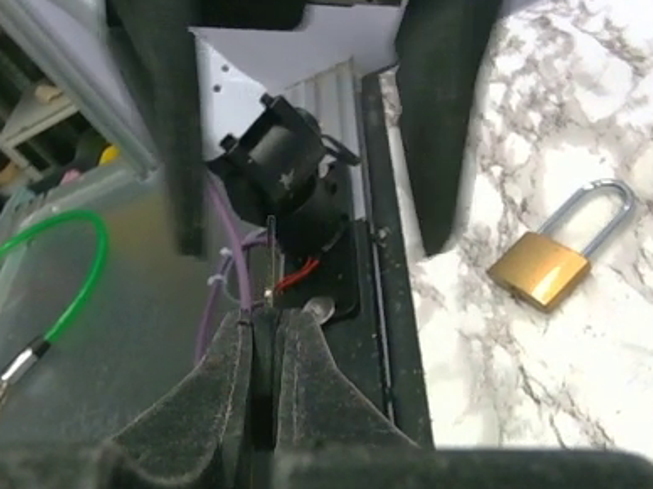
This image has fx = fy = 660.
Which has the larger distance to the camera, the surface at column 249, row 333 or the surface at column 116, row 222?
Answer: the surface at column 116, row 222
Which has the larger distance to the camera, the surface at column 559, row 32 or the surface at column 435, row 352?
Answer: the surface at column 559, row 32
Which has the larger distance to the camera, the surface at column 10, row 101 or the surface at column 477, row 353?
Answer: the surface at column 10, row 101
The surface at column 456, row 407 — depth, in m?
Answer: 0.440 m
